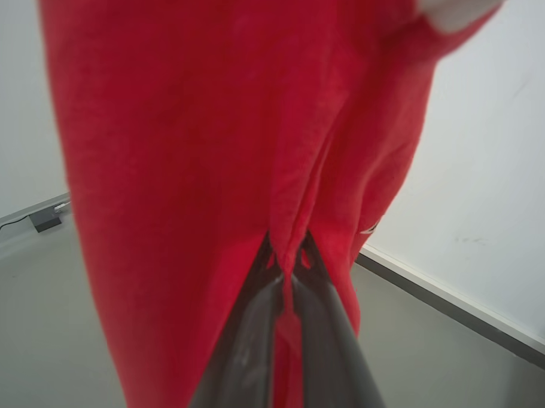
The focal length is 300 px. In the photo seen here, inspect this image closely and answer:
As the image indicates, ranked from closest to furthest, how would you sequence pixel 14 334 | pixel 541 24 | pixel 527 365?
pixel 541 24
pixel 527 365
pixel 14 334

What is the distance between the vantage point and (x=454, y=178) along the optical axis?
48.3 centimetres

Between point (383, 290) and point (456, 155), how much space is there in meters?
0.35

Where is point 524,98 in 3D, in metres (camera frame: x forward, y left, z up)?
(0.375, -0.358, 0.153)

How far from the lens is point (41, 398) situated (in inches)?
19.02

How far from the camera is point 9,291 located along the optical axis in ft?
2.21

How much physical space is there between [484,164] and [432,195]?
104 mm

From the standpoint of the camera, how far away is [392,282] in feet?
2.20

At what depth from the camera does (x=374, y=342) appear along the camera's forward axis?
0.56 m

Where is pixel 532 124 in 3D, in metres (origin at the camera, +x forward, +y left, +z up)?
(0.378, -0.376, 0.117)

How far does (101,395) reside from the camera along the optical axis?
488 mm

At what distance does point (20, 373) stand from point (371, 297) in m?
0.71

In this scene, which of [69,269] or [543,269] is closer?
[543,269]

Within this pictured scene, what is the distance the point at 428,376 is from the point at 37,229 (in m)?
1.02

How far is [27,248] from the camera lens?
786mm

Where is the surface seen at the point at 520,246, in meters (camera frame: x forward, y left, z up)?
(0.443, -0.426, -0.071)

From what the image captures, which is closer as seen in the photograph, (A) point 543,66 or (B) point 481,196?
(A) point 543,66

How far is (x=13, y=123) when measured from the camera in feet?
2.09

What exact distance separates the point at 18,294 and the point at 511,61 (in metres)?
1.04

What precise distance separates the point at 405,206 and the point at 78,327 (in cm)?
72.0

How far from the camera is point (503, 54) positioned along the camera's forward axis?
376 mm

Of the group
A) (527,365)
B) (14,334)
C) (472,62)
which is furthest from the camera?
(14,334)

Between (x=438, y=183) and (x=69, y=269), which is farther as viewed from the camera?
(x=69, y=269)
